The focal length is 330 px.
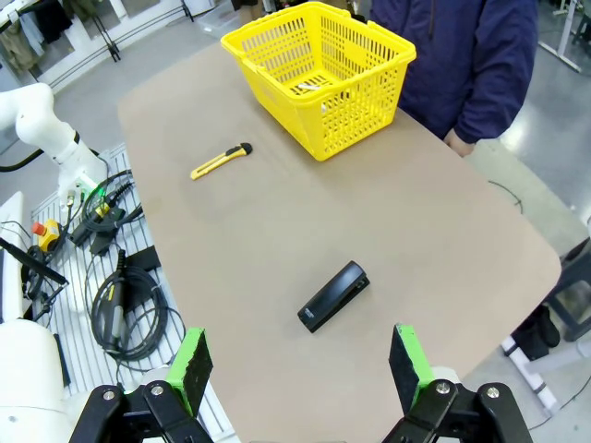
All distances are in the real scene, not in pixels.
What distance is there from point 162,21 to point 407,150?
4192mm

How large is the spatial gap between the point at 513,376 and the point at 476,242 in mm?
1022

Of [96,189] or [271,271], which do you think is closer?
[271,271]

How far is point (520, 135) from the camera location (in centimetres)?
170.9

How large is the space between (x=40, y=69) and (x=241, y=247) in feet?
14.336

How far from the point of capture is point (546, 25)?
2353mm

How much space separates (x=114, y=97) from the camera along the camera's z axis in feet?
9.048

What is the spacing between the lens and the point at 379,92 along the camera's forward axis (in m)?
0.548

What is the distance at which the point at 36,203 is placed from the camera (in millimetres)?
2270

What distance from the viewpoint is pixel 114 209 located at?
88.3 centimetres

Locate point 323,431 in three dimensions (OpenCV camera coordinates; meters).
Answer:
(0.039, 0.281, 0.406)

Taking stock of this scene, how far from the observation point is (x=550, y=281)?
0.441 meters

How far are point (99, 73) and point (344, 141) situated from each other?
12.891ft

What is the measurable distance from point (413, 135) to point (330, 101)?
22.5cm

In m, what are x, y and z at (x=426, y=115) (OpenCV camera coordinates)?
(0.333, -0.290, 0.779)

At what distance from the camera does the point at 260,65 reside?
0.724 meters

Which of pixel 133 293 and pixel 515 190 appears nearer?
pixel 133 293

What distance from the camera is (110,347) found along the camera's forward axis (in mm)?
626

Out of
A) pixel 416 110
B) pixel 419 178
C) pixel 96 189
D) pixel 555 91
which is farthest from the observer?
pixel 555 91

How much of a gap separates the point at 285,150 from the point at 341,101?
196 millimetres

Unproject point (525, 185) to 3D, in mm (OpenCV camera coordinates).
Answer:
(1271, -239, 1537)

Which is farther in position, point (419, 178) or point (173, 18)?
point (173, 18)

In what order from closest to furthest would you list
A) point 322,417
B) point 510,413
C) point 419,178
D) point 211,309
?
point 510,413
point 322,417
point 211,309
point 419,178
